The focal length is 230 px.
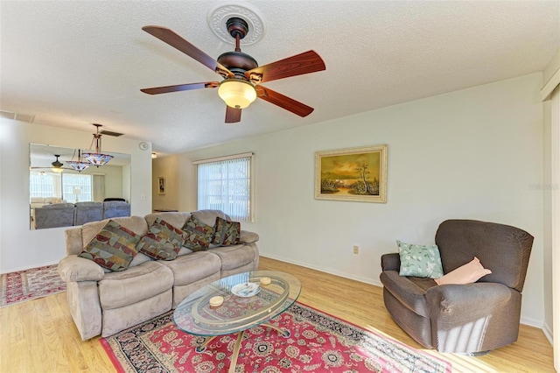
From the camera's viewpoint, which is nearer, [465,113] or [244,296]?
[244,296]

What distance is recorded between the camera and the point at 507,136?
2.37 meters

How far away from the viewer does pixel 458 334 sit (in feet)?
5.90

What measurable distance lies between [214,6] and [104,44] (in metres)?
1.01

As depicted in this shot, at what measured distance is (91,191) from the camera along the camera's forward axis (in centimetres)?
435

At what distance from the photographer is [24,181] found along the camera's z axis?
12.3 feet

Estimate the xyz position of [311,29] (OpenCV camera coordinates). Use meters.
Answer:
(0.21, -1.08, 1.59)

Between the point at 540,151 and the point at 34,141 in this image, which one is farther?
the point at 34,141

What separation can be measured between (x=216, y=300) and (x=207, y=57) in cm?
174

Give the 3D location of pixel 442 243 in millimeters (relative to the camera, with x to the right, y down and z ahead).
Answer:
(1717, 606, 2453)

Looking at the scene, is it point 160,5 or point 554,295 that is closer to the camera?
point 160,5

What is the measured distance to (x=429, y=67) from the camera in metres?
2.10

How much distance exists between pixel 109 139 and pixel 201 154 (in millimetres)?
1935

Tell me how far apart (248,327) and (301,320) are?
3.20ft

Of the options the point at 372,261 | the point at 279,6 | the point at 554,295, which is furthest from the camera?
the point at 372,261

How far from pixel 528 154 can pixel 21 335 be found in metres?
5.00

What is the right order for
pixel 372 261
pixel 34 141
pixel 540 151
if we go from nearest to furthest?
pixel 540 151 → pixel 372 261 → pixel 34 141

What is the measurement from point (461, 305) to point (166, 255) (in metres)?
2.90

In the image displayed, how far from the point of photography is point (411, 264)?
234cm

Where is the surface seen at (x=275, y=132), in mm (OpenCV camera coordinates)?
(-92, -1031, 4445)

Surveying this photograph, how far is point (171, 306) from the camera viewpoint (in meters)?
2.47

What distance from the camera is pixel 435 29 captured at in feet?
5.20

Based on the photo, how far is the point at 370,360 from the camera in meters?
1.79
